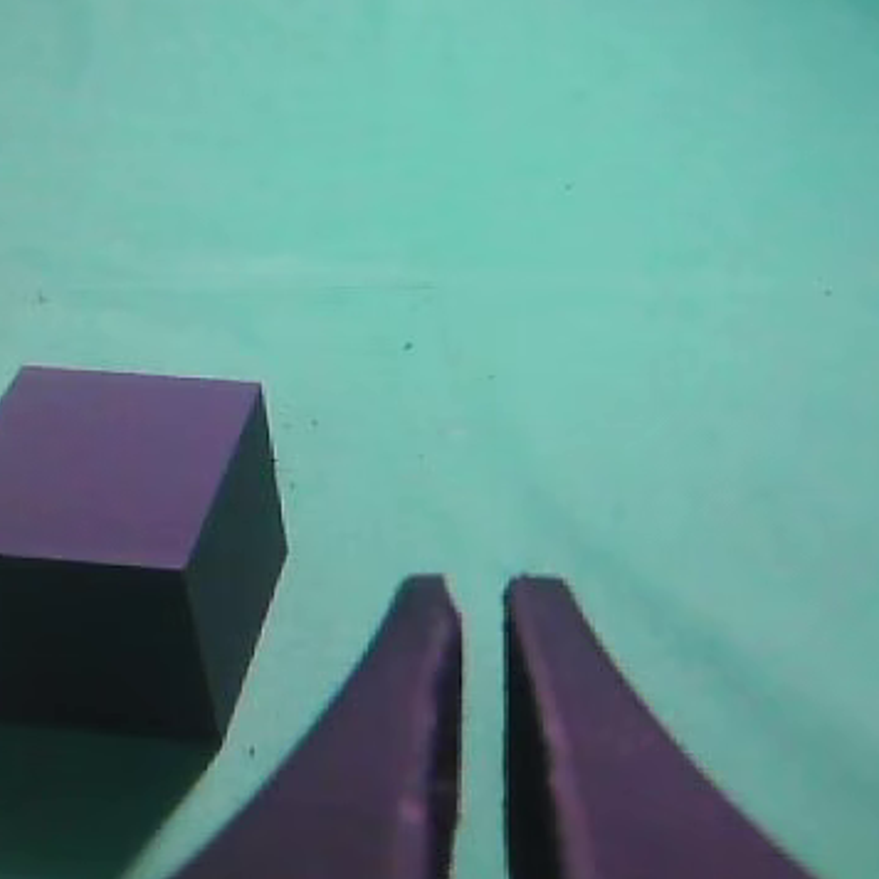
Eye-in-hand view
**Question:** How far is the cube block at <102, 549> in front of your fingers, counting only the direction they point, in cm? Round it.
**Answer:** 9 cm

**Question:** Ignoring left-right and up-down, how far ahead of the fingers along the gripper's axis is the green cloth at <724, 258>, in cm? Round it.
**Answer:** 26 cm

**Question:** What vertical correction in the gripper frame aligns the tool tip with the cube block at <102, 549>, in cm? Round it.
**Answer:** 6 cm down

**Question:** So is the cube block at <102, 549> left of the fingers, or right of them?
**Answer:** left

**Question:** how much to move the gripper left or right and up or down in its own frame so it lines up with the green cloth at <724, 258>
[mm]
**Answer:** 86 mm right / 72 mm down

